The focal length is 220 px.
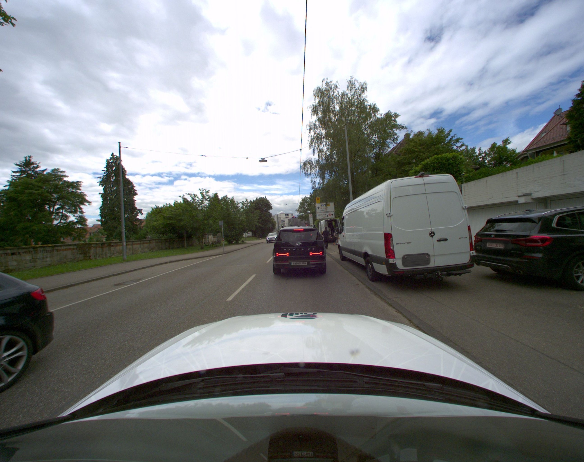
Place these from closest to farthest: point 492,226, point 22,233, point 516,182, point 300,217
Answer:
1. point 492,226
2. point 516,182
3. point 22,233
4. point 300,217

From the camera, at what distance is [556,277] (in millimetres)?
4463

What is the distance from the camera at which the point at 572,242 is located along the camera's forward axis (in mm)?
4314

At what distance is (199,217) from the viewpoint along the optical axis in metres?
22.4

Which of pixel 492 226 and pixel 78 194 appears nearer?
pixel 492 226

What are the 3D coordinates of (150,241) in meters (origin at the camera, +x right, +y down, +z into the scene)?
(-15.67, 1.26, 23.54)

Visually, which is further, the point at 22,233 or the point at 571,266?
the point at 22,233

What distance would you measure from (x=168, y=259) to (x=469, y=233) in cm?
1745

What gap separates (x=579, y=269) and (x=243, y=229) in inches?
1396

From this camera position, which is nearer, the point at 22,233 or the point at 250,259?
the point at 250,259

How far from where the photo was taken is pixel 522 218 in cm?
481

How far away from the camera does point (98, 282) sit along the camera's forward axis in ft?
11.7

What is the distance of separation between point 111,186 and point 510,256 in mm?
59158

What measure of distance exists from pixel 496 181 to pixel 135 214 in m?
58.5

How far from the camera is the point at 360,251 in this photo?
710 centimetres

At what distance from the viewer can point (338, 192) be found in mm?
21017

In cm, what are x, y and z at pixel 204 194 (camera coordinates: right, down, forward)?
(-963, -365, 2293)

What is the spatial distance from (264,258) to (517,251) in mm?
10199

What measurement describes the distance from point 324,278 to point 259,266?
3.68 meters

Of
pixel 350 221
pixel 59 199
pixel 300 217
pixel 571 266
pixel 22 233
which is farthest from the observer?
pixel 300 217

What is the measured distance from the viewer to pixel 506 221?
5131mm

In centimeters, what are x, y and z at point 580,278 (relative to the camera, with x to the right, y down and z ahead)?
(560, 95, 431)

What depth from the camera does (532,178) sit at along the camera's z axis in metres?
8.53
